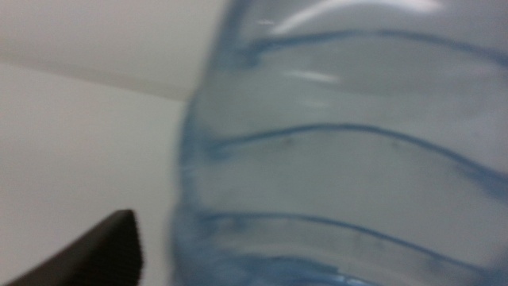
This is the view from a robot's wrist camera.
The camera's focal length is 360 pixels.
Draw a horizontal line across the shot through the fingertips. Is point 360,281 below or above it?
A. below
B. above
A
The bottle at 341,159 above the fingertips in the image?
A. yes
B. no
A
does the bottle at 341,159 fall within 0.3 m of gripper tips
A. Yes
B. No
A
